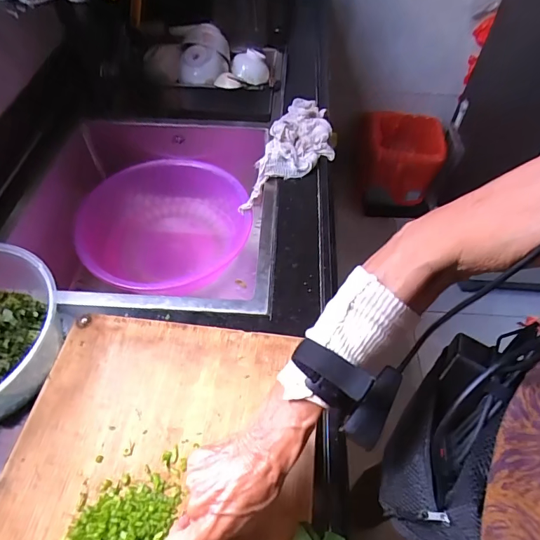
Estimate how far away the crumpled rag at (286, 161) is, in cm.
83.0
